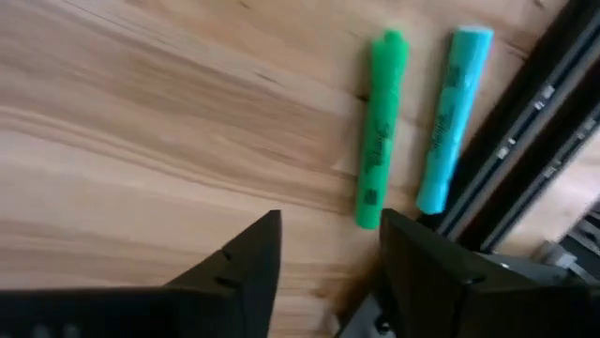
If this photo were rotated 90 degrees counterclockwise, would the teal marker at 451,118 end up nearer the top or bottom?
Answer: Top.
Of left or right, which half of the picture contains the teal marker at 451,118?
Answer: Right.
